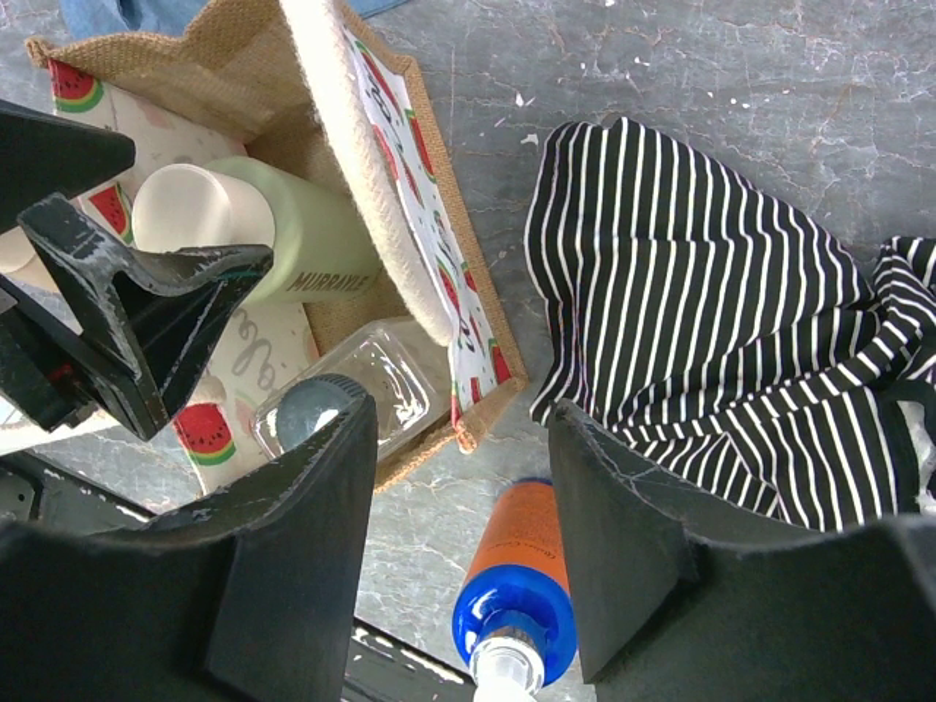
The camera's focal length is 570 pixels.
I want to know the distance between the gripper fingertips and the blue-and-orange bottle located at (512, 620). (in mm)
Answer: 131
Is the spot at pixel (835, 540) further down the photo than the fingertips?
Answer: yes
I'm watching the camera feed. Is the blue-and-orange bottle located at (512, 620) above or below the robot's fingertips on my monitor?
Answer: below
